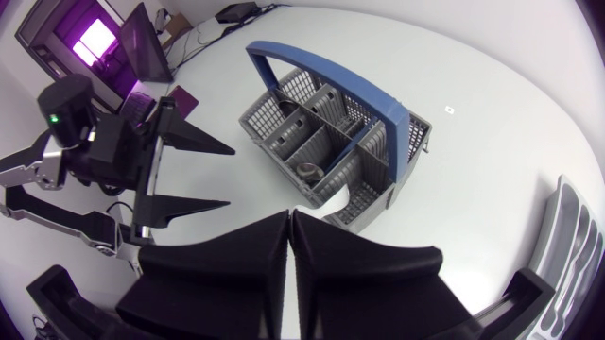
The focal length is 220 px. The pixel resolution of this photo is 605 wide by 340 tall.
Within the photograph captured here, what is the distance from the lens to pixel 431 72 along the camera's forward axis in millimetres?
367

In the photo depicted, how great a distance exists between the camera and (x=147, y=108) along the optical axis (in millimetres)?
708

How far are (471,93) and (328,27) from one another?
439 millimetres

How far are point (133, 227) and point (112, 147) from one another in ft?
0.262

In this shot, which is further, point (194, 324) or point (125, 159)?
point (125, 159)

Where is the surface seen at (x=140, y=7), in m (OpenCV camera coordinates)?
(-0.583, -0.579, 0.499)

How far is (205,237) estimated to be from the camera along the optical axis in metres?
0.374

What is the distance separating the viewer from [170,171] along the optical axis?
0.500m

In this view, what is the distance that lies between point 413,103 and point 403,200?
19.0 centimetres

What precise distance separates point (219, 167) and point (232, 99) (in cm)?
19.9

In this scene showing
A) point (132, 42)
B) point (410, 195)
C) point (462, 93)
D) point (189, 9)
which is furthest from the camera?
point (189, 9)

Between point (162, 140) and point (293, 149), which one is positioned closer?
point (162, 140)

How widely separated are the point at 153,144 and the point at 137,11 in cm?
78.9

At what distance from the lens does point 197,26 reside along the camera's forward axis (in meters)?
1.091

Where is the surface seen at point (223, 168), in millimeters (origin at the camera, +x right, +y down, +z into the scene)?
(-148, 20, 435)

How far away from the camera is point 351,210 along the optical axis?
0.295m

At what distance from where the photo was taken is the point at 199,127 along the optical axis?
533 mm

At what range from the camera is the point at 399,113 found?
0.126 metres

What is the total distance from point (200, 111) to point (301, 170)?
18.20 inches

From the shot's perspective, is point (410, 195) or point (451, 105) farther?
point (451, 105)

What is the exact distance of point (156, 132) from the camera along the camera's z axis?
19.2cm

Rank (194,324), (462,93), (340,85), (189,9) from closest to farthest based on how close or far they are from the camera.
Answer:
(194,324), (340,85), (462,93), (189,9)

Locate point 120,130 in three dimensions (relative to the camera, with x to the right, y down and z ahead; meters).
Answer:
(-0.150, -0.025, 0.140)
